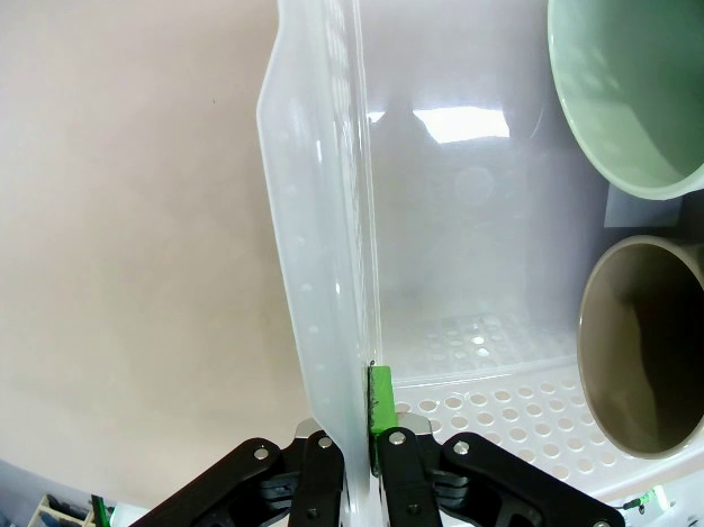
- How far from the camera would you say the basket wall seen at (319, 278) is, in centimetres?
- 7.7 cm
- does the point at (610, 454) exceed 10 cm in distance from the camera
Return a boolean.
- true
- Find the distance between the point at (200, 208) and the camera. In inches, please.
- 6.5 in
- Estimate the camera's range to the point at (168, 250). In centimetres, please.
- 17.3 cm
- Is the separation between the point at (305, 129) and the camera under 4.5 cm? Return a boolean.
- false
